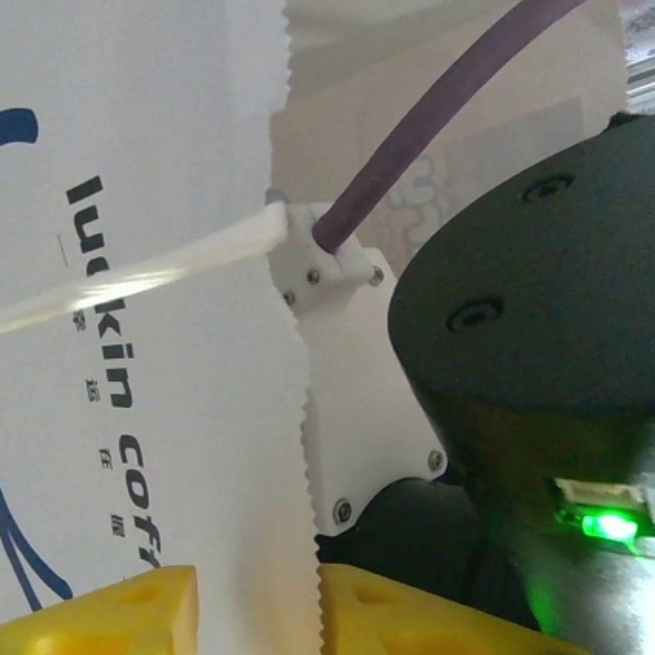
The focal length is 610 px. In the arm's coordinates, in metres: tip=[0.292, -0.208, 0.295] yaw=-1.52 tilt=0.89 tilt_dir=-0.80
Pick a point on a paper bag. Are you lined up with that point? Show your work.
Paper bag: pixel (158, 410)
Where the gripper would land if it went straight down: (255, 599)
Offset right in the image ≈ -0.006 m
Offset up in the image ≈ 0.029 m
Image right, in the arm's axes = (cos(yaw), sin(yaw)) = (cos(-1.52), sin(-1.52)) = (0.051, -0.999)
Image up, in the arm's axes = (-sin(yaw), cos(yaw)) = (0.999, 0.051)
Move = offset right * image right + offset up * image up = -0.006 * (0.051, -0.999) + 0.029 * (0.999, 0.051) = (0.029, 0.007) m
Target = tip + move = (0.292, -0.208) + (0.029, 0.007) = (0.321, -0.201) m
Length of the move = sqrt(0.029^2 + 0.007^2) = 0.030 m
Lined up (within 0.02 m)? 0.030 >= 0.02, so no
